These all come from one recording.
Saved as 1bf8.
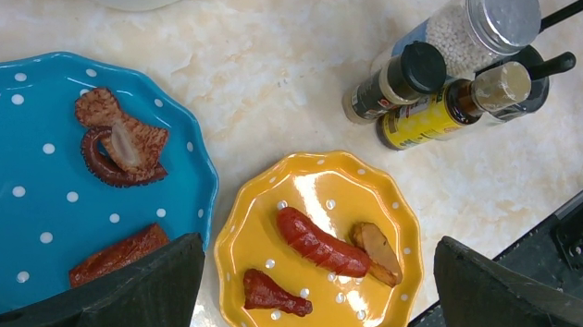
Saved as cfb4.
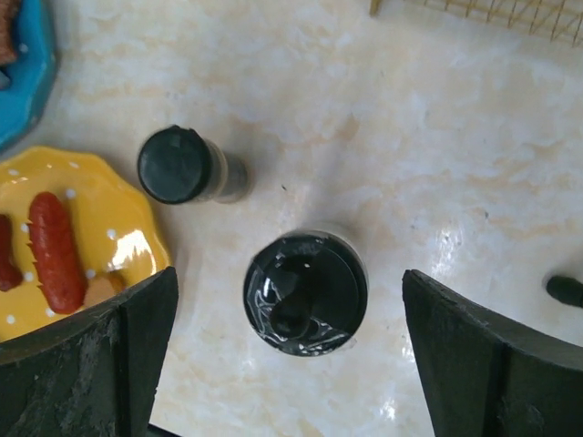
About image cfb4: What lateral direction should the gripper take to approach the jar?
left

